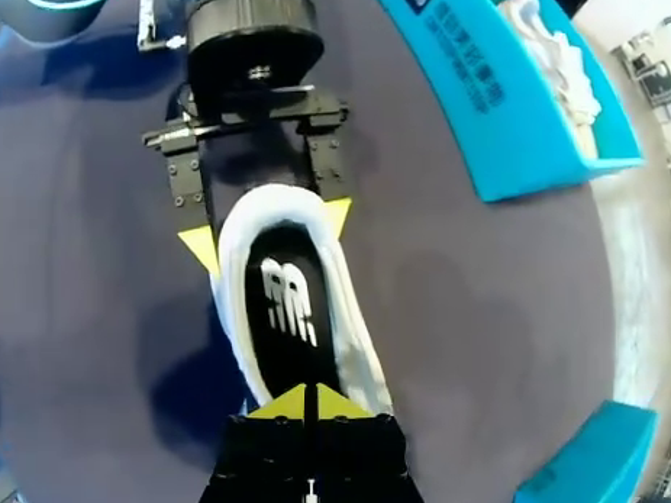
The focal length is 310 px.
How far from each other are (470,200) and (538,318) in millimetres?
175

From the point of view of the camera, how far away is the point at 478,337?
0.286m

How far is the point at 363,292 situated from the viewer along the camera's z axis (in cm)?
25.9

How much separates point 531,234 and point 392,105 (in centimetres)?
22.9

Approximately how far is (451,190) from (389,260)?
0.353 feet

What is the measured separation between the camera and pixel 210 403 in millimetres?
212

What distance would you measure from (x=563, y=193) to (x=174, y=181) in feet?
1.617

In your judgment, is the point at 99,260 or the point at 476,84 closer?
the point at 99,260

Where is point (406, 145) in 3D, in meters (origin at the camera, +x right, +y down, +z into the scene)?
(0.073, -0.108, 0.293)

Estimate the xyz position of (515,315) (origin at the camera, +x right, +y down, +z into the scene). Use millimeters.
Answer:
(210, 69, 305)

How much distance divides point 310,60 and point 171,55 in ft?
0.739

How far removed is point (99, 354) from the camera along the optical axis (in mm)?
191

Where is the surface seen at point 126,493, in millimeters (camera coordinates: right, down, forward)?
(-199, 232, 171)

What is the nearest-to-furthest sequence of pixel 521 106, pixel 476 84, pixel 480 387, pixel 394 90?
pixel 521 106 < pixel 476 84 < pixel 480 387 < pixel 394 90

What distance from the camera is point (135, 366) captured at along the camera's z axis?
0.199 m

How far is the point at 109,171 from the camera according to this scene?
0.701 feet

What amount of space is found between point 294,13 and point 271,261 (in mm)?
150

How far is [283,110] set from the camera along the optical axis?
170mm

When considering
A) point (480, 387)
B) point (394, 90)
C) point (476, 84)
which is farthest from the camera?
point (394, 90)

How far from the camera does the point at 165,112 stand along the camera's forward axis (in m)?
0.234

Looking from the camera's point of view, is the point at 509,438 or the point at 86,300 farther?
the point at 509,438

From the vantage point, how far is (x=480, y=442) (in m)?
0.274
